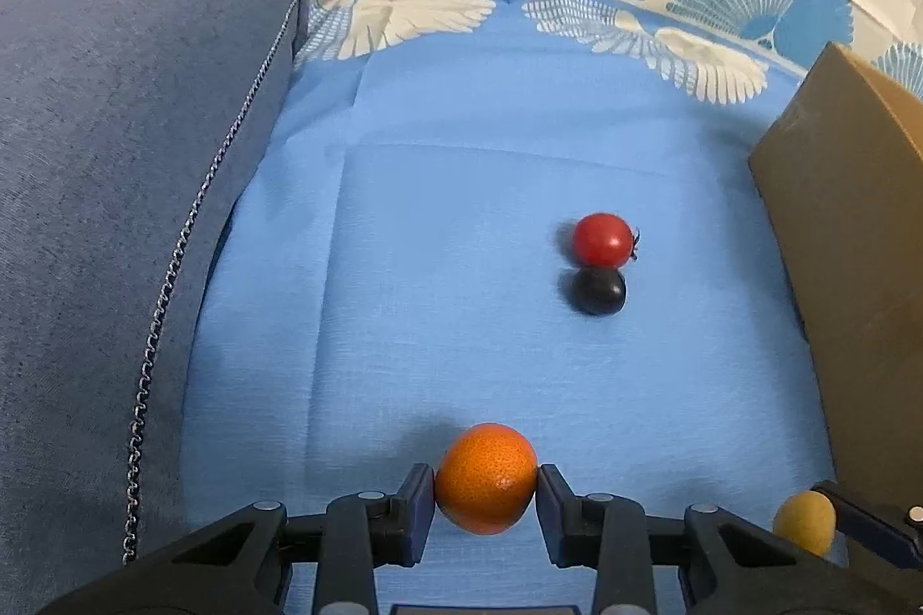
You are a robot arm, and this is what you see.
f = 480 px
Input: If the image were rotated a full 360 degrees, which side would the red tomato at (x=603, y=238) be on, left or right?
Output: Right.
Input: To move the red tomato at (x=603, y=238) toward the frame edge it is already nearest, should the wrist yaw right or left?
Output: Left.
